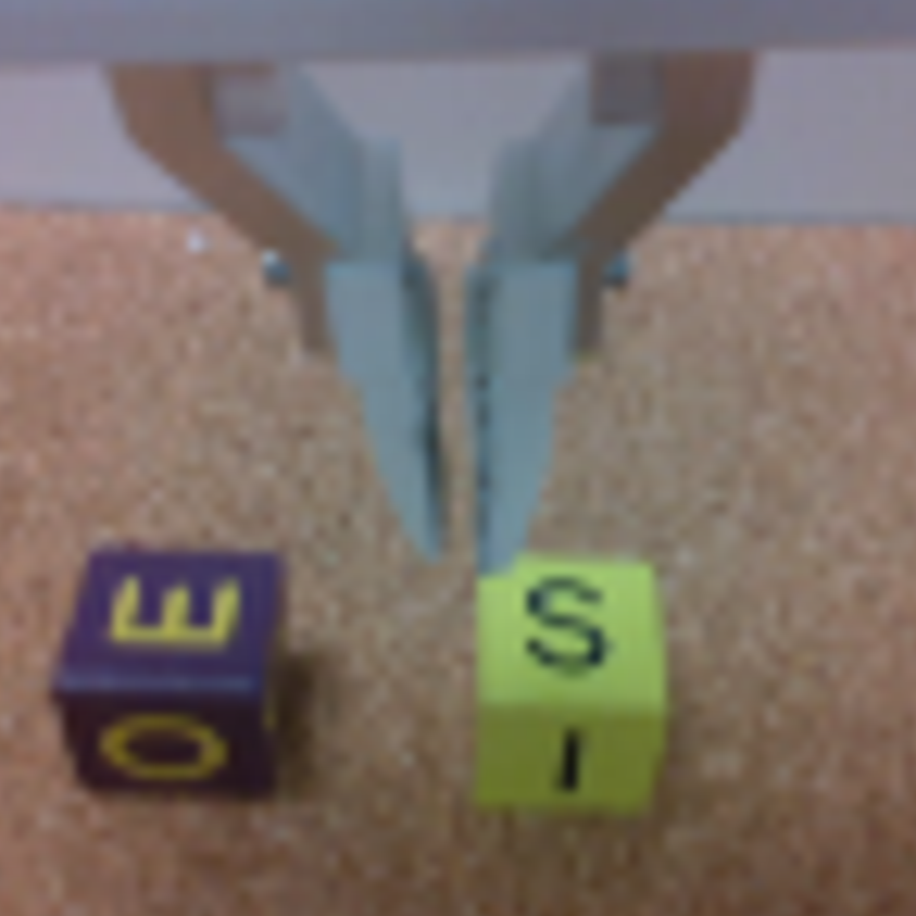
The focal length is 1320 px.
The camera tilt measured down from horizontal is 44°.
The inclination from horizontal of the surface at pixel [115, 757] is 88°.
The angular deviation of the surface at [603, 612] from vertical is 90°.
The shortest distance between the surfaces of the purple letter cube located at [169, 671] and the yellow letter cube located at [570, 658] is 3.5 centimetres.
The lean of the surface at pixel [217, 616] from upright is 89°.
